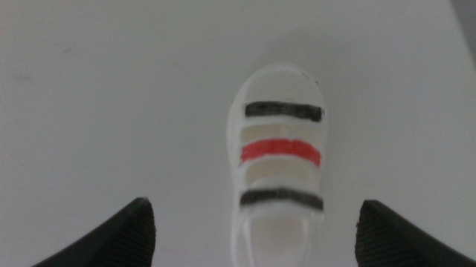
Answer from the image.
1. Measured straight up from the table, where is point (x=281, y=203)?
1.9 inches.
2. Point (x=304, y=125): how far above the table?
1.6 inches.
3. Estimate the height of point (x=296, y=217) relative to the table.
1.7 inches.
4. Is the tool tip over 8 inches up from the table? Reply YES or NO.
NO.
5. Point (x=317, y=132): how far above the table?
1.4 inches.
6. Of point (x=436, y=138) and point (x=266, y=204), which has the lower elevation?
Point (x=436, y=138).
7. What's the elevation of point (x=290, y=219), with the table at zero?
1.7 inches.
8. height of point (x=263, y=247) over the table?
1.3 inches.
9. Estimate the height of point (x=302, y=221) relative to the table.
1.7 inches.
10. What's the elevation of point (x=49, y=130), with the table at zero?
0.0 inches.
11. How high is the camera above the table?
8.2 inches.
